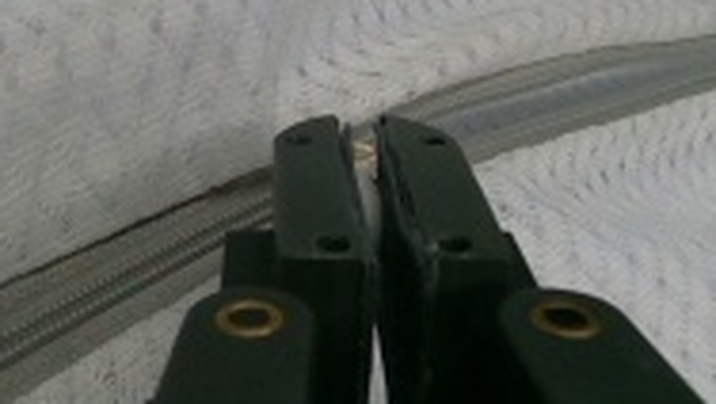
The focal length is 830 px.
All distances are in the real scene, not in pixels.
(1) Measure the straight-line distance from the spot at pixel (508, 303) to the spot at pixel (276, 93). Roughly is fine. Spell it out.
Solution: seven centimetres
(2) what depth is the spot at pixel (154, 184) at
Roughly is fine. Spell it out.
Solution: twelve centimetres
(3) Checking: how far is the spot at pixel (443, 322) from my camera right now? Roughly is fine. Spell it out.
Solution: eight centimetres
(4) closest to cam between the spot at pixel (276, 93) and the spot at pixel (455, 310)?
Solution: the spot at pixel (455, 310)
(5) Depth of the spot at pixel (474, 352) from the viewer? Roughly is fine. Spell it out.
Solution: eight centimetres
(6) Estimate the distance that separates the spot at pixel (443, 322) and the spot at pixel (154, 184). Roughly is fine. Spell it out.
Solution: six centimetres
